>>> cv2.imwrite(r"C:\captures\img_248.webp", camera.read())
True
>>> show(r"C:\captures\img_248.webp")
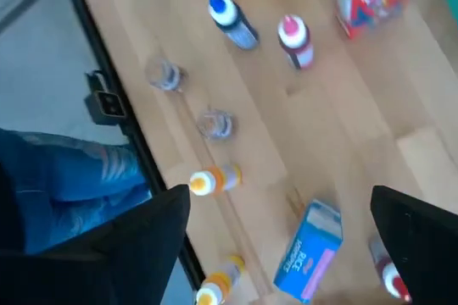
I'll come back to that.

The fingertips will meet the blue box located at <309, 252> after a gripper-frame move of four centimetres right, twelve centimetres down and eleven centimetres forward.
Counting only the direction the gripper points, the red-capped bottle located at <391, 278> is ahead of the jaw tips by eleven centimetres.
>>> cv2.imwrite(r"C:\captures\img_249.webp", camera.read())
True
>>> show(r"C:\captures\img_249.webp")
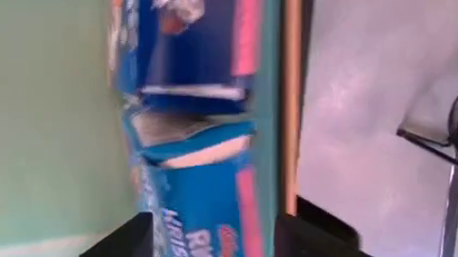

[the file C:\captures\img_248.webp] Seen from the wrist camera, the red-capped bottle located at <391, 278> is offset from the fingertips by twelve centimetres right.
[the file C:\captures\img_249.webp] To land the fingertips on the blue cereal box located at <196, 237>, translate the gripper one centimetre left, one centimetre down and one centimetre forward.
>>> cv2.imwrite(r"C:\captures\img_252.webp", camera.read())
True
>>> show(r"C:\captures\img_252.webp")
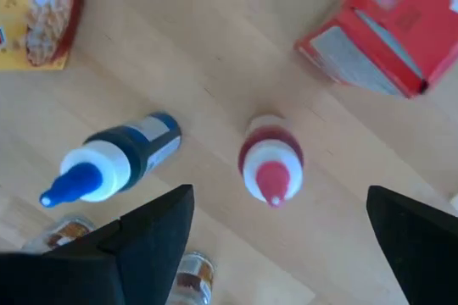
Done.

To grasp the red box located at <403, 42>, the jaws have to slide right.
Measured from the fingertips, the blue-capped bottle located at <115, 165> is eight centimetres away.
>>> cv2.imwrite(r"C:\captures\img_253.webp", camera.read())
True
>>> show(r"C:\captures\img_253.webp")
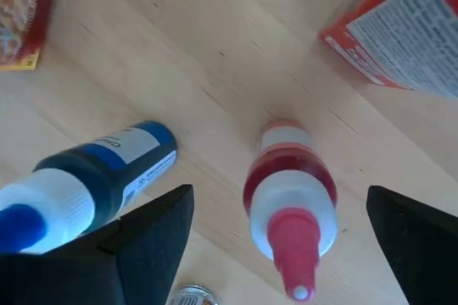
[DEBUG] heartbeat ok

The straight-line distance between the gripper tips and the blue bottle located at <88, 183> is seven centimetres.
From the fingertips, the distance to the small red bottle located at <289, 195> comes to three centimetres.
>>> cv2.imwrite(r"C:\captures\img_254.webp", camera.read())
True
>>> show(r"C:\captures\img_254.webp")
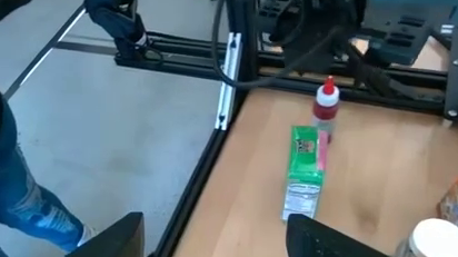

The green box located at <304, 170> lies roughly thirty centimetres from the fingertips.
